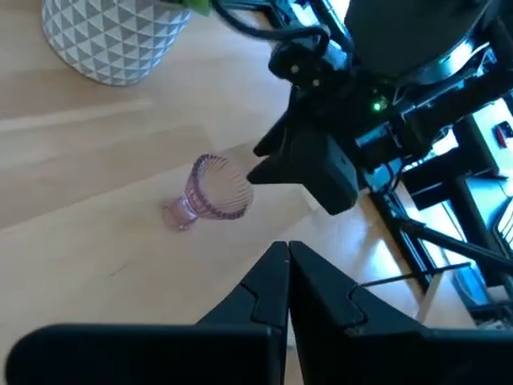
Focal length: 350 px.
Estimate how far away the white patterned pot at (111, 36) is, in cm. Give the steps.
Real span ~ 12.6 cm
Edges: (49, 42), (172, 42)
Span in pixels = 172 - 49 = 123 px
Distance = focal length * real span / span in pixels = 350 * 12.6 / 123 = 35.9 cm
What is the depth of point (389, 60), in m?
0.200
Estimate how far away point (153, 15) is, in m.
0.317
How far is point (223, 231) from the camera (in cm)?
42.4
